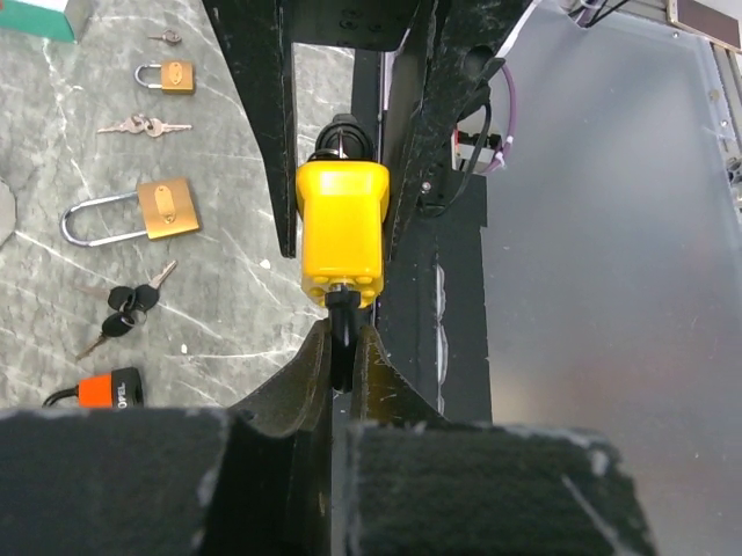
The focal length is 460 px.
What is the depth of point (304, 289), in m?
0.132
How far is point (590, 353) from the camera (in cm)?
48.7
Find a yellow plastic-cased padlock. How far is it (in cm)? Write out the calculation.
Pixel: (341, 194)
Opposite edges: (343, 160), (343, 284)
Apparent size = 284 − 160 = 124 px
Actual size ≈ 3.6 cm
Distance = focal length × actual size ÷ apparent size = 460 × 3.6 ÷ 124 = 13.4 cm
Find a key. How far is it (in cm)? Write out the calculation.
Pixel: (147, 292)
Opposite edges: (135, 307), (176, 266)
Apparent size = √((176 − 135)² + (307 − 266)²) = 58 px
Actual size ≈ 5.0 cm
Distance = focal length × actual size ÷ apparent size = 460 × 5.0 ÷ 58 = 39.7 cm
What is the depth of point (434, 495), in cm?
3.1
